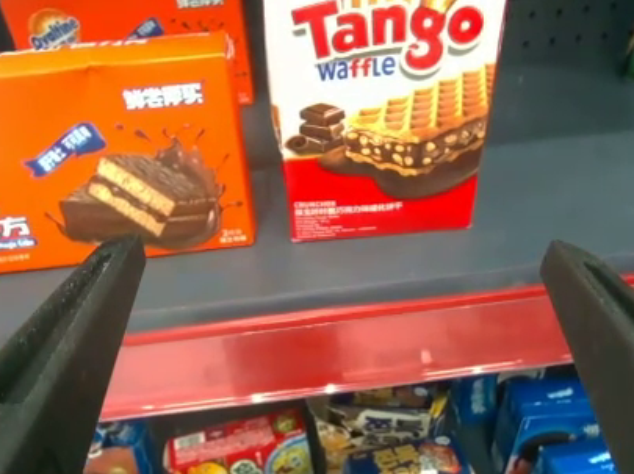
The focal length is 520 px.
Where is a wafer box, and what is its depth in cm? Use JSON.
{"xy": [381, 58], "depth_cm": 22.0}
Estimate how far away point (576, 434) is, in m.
0.520
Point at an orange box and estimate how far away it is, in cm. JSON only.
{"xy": [32, 152], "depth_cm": 23.6}
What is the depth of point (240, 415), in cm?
58.2
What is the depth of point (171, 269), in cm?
27.0
